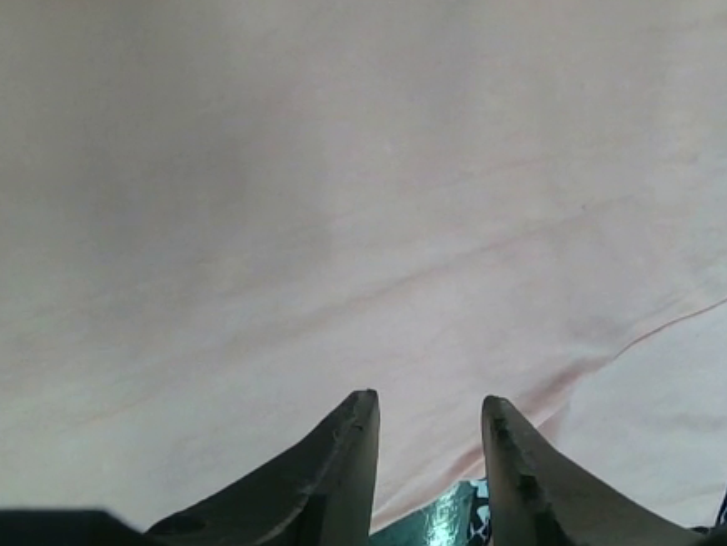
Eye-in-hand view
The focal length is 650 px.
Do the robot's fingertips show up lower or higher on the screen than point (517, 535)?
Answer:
Higher
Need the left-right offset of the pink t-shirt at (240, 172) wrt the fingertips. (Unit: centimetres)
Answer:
5.3 centimetres to the left
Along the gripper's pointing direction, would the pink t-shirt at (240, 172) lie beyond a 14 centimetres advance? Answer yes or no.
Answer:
No
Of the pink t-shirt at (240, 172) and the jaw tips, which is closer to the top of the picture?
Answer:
The pink t-shirt at (240, 172)
